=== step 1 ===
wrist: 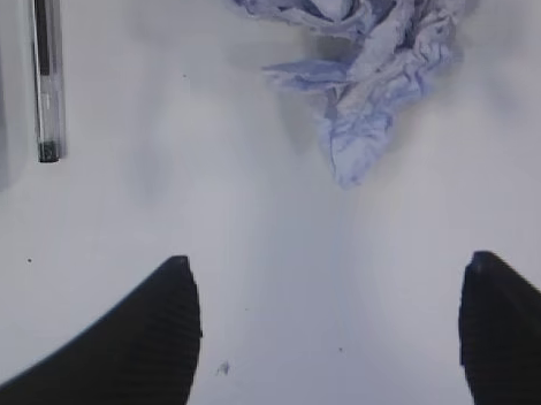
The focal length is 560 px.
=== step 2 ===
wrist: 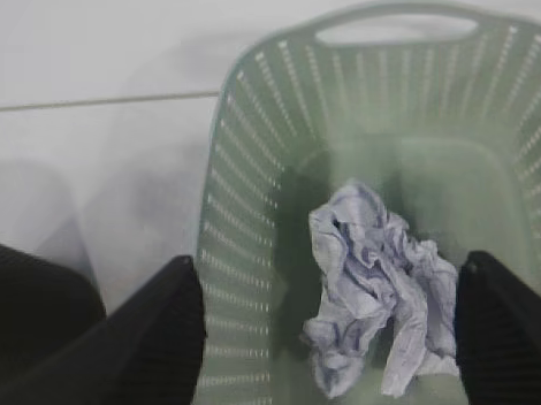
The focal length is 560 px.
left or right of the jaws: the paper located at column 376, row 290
Right
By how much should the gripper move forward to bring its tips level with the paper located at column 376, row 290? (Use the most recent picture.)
0.100 meters
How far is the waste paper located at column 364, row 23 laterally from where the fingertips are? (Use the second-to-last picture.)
Right by 0.017 meters
